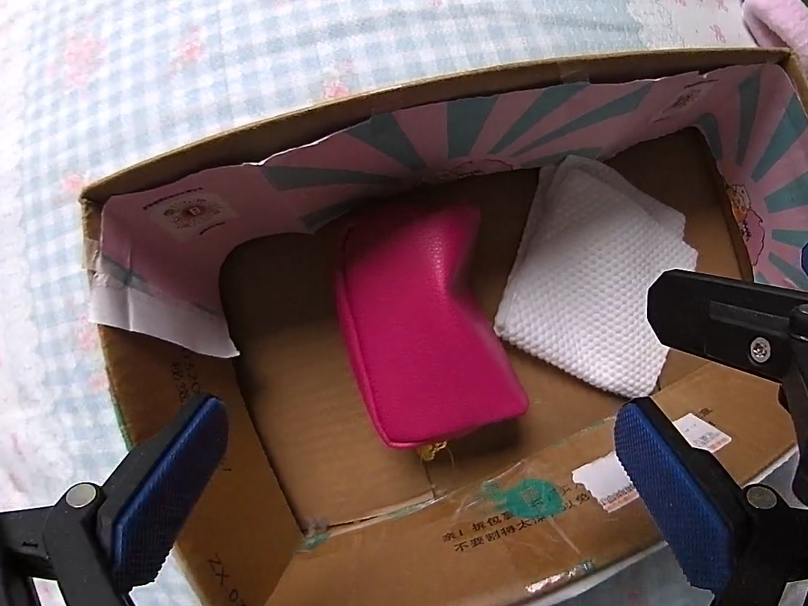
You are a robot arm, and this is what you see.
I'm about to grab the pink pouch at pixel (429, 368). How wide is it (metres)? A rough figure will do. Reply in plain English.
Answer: 0.06 meters, roughly.
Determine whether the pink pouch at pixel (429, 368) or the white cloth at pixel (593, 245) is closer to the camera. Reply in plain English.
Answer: The pink pouch is nearer.
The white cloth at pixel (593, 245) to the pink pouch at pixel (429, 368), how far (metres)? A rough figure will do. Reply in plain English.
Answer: Somewhere around 0.10 meters.
